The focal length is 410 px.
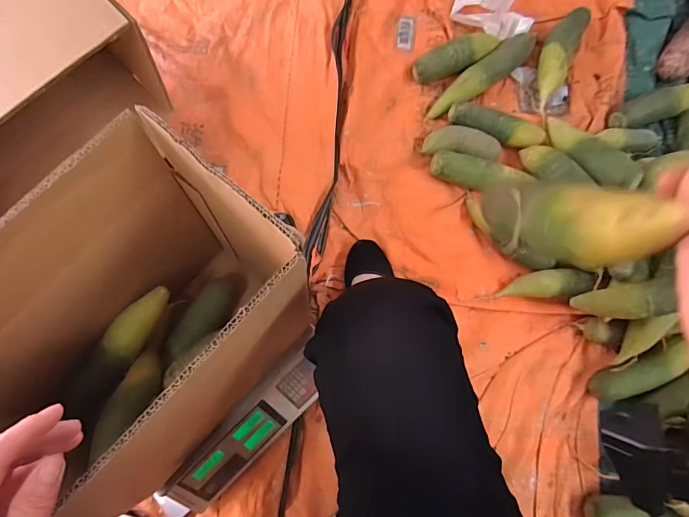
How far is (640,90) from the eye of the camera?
3.308ft

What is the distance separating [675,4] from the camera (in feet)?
3.435

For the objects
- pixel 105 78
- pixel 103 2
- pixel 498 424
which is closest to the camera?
pixel 103 2

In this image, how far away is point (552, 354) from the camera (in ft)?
2.614

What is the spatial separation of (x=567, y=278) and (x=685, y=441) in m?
0.570

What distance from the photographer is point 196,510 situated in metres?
0.622

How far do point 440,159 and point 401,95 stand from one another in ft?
0.640

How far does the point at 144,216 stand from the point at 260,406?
0.353 m

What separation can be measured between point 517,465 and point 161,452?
59.3 centimetres

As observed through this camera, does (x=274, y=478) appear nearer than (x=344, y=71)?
Yes

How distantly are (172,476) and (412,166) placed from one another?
0.701m

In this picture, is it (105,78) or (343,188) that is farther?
(343,188)

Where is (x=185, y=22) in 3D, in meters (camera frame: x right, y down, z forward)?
(-0.351, -0.510, 0.915)

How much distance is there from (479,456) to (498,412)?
1.467 ft

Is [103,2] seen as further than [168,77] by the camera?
No

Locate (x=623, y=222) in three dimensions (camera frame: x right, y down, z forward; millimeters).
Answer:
(162, -20, 265)

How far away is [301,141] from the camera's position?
83.8 centimetres

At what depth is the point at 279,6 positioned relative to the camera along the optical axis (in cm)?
94.5

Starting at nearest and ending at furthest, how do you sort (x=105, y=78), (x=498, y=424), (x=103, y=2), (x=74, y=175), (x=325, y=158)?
(x=74, y=175) < (x=103, y=2) < (x=105, y=78) < (x=498, y=424) < (x=325, y=158)

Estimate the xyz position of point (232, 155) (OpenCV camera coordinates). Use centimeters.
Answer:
(-22.6, -20.3, 82.5)

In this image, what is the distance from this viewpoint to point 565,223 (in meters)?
0.297

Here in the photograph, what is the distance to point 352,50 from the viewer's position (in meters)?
0.935

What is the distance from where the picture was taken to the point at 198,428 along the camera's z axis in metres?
0.548
